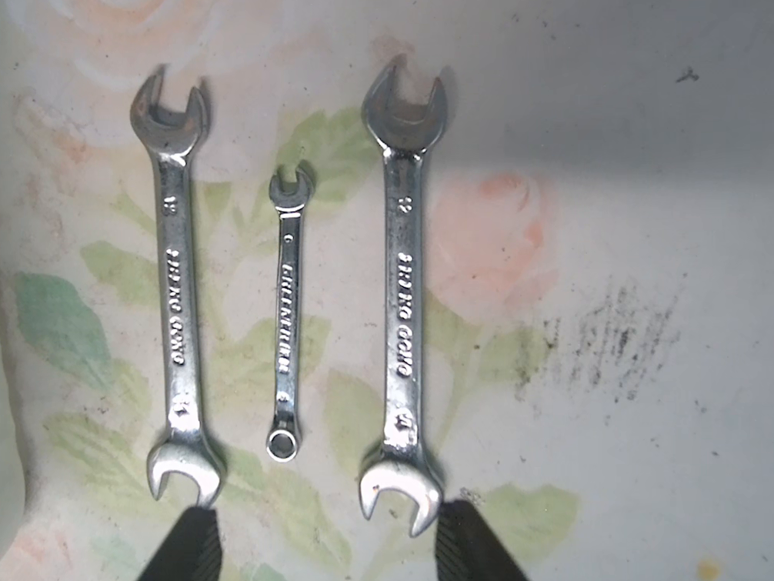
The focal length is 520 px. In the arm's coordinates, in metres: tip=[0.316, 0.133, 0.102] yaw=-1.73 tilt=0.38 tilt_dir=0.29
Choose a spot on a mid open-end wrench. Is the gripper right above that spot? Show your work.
Mid open-end wrench: at (284, 440)
Going straight down, the gripper lands at: (357, 343)
Error right in the picture: about -0.026 m
Error up in the picture: about -0.036 m
Picture right, in the arm's axes = (cos(yaw), sin(yaw)) = (cos(-1.73), sin(-1.73)) = (-0.159, -0.987)
Picture up, in the arm's axes = (-sin(yaw), cos(yaw)) = (0.987, -0.159)
Move = error right * picture right + error up * picture up = -0.026 * (-0.159, -0.987) + (-0.036) * (0.987, -0.159) = (-0.031, 0.031) m
New position = tip + move = (0.316, 0.133) + (-0.031, 0.031) = (0.285, 0.164) m
Length of the move = sqrt((-0.031)^2 + 0.031^2) = 0.044 m
Lined up (within 0.02 m)? 0.044 >= 0.02, so no
